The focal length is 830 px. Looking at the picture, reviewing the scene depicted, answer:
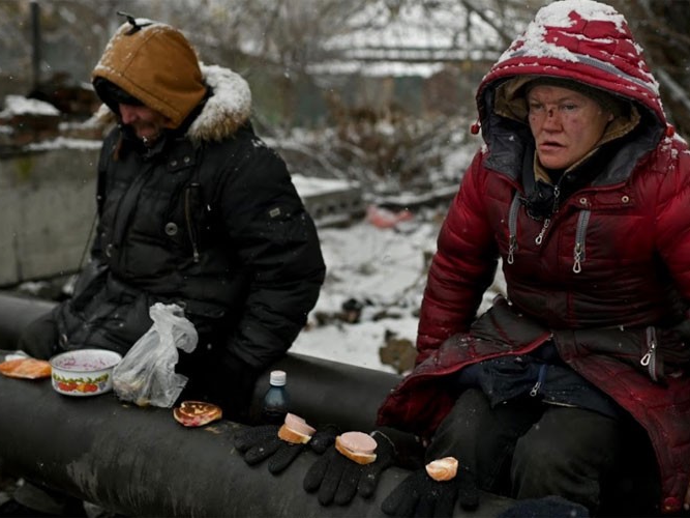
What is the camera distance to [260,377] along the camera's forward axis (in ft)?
10.3

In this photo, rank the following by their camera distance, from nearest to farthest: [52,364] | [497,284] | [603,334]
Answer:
[603,334], [52,364], [497,284]

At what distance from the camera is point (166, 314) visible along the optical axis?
9.82 ft

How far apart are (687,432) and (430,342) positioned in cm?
83

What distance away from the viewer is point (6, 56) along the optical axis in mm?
15817

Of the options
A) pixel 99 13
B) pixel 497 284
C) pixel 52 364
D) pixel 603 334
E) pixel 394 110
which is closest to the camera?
pixel 603 334

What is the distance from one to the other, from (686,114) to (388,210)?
3.85 meters

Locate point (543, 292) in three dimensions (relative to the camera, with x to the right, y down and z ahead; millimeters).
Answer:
(589, 100, 2463)

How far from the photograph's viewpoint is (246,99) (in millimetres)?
3289

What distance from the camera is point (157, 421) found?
2.65 m

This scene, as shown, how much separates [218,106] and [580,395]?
1.74 metres

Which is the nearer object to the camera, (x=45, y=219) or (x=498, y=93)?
(x=498, y=93)

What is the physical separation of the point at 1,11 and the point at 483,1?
1095 cm

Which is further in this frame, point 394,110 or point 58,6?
point 58,6

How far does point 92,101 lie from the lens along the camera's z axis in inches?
242

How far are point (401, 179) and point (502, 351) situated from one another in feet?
25.6

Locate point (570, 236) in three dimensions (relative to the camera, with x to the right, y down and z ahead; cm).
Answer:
(63, -6, 233)

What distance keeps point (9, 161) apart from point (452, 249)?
3.86 metres

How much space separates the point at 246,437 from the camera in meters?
2.46

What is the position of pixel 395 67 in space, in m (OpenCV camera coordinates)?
(0.75, -2.81, 12.20)

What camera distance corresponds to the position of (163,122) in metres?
3.23

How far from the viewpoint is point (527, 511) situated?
1.93 m

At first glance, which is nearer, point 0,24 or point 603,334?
point 603,334
